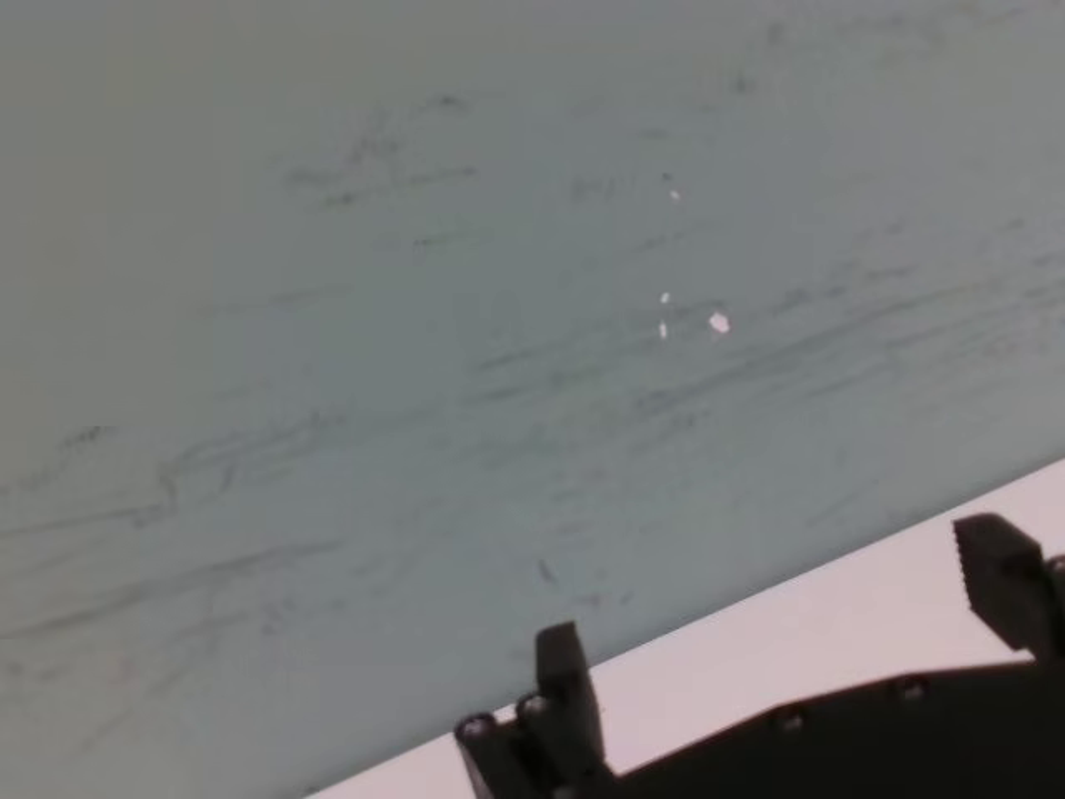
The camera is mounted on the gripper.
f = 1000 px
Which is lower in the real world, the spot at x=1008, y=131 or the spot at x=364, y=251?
spot at x=1008, y=131
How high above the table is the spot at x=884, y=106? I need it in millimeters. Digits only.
188
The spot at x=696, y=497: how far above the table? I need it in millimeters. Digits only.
51
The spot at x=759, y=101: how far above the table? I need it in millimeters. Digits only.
205
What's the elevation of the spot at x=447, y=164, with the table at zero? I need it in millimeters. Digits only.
216
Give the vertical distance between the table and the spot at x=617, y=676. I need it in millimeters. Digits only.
0
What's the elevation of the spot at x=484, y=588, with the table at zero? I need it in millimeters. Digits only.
49
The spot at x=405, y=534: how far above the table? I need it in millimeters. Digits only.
83
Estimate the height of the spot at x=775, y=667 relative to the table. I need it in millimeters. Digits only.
0
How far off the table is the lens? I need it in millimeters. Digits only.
213
